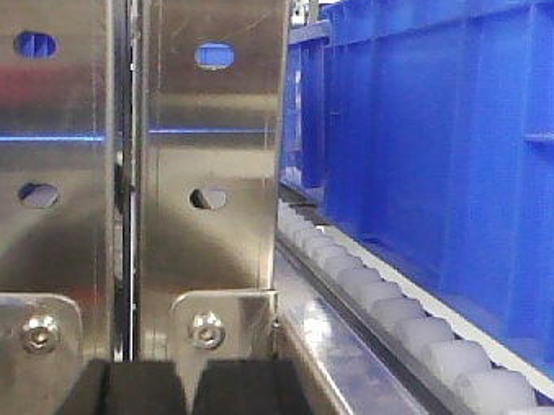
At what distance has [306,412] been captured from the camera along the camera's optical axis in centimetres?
9.5

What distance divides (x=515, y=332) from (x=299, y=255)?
341 mm

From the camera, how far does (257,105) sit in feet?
0.858

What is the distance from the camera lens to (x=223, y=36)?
24.7 centimetres

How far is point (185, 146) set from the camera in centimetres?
23.9

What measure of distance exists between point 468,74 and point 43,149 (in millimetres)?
202

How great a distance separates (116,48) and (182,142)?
2.23 inches

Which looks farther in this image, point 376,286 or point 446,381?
point 376,286

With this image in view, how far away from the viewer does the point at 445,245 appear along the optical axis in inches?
15.01

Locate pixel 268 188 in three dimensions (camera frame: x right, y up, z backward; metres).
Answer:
(-0.003, 0.007, -0.282)

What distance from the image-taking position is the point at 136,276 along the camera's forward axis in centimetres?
27.2

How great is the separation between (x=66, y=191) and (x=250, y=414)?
0.171 meters

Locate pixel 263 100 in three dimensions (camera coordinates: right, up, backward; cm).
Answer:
(-0.4, 3.5, -26.4)

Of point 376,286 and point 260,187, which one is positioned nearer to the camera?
point 260,187

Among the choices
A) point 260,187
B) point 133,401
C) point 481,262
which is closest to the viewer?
point 133,401

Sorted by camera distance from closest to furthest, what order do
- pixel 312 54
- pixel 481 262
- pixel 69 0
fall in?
pixel 69 0 → pixel 481 262 → pixel 312 54

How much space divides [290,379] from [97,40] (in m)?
0.177

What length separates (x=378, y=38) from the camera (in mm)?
488

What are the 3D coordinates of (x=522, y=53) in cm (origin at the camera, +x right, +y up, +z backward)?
(9.0, 5.7, -31.1)

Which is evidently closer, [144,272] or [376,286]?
[144,272]

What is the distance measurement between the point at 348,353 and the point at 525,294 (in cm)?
6.9

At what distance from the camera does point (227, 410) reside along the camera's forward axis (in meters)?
0.094

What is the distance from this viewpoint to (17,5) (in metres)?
0.224
